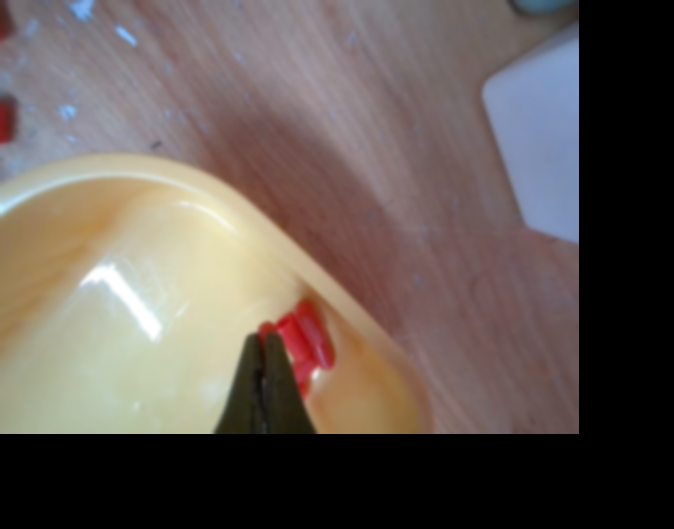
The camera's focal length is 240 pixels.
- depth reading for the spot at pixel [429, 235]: 158 mm
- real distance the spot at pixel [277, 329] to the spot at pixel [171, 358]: 62 mm
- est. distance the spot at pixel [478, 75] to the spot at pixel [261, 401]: 189 mm
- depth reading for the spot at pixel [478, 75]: 149 mm
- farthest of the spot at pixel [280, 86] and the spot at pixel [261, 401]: the spot at pixel [280, 86]
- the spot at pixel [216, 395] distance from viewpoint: 135 mm
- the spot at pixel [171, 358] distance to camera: 131 mm
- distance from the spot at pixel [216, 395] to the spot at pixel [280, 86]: 161 mm
